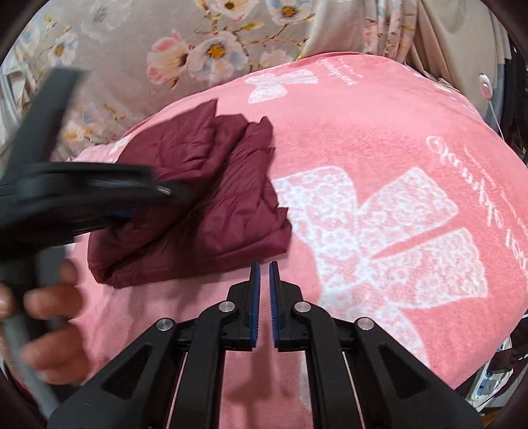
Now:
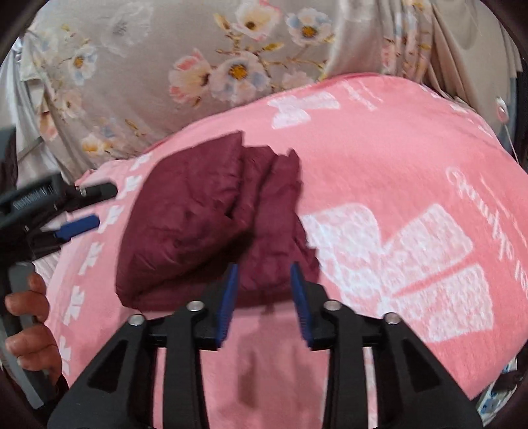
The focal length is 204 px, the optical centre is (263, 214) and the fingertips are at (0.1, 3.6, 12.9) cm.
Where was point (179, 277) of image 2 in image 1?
[147, 245]
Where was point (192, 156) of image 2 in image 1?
[167, 129]
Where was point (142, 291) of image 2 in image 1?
[114, 264]
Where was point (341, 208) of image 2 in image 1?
[314, 171]
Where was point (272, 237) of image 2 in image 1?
[239, 196]
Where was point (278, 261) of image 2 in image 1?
[245, 220]
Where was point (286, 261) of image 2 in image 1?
[253, 219]
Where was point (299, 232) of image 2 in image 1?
[268, 192]
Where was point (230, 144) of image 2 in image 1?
[202, 112]
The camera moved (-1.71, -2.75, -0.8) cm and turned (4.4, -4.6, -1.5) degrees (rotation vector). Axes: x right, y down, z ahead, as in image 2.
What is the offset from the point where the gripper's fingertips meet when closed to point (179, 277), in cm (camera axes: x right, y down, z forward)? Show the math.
In image 1: (147, 245)
Lens distortion: too large to triangulate
Depth by eye ≈ 21.7 cm
Right of the camera ≈ -9.9 cm
Down from the camera ≈ 7.5 cm
Offset = (right, down, depth) - fingertips = (-9.9, 7.5, 21.7) - (0.1, 3.6, 12.9) = (-10.0, 3.9, 8.8) cm
Would the fingertips close on that exact spot? no
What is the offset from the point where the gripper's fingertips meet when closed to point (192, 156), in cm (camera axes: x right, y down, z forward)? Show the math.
In image 1: (167, 129)
Lens distortion: too large to triangulate
Depth by eye ≈ 29.6 cm
Right of the camera ≈ -11.1 cm
Down from the camera ≈ -8.9 cm
Offset = (right, down, depth) - fingertips = (-11.1, -8.9, 29.6) - (0.1, 3.6, 12.9) = (-11.2, -12.5, 16.7) cm
Would the fingertips close on that exact spot? no
